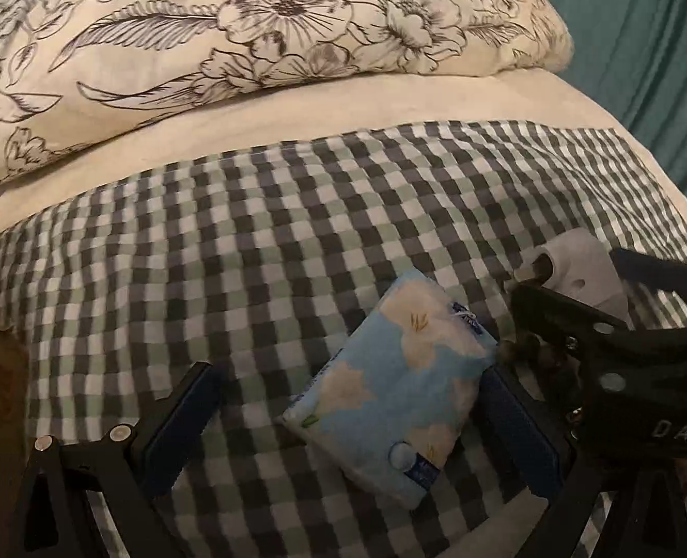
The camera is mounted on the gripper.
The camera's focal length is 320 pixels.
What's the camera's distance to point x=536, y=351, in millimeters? Its depth is about 121 millimeters.
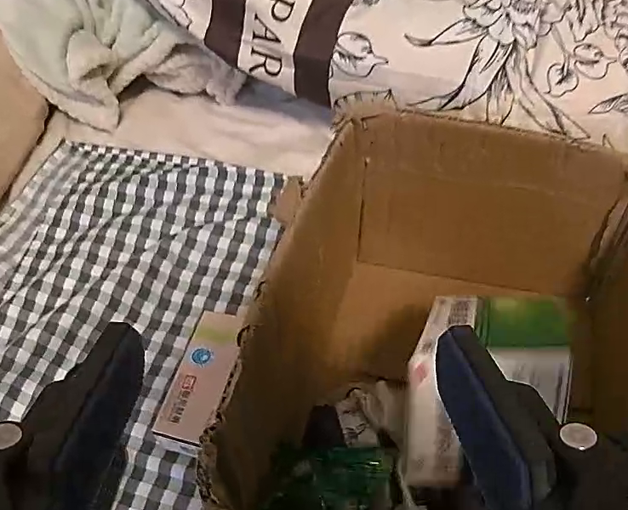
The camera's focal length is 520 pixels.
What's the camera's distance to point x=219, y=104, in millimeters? Its depth is about 610 millimeters.
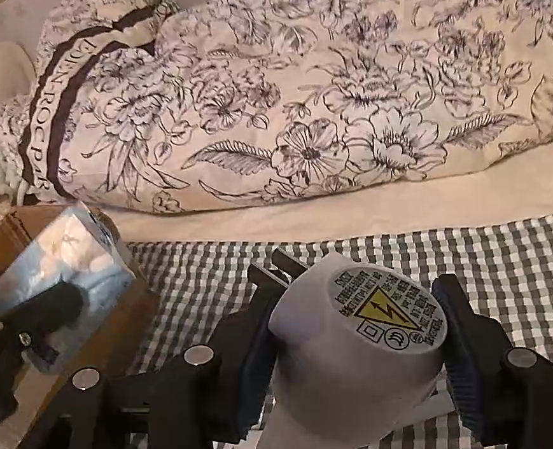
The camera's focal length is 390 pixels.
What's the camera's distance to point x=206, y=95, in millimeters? Its depth is about 557 millimeters.
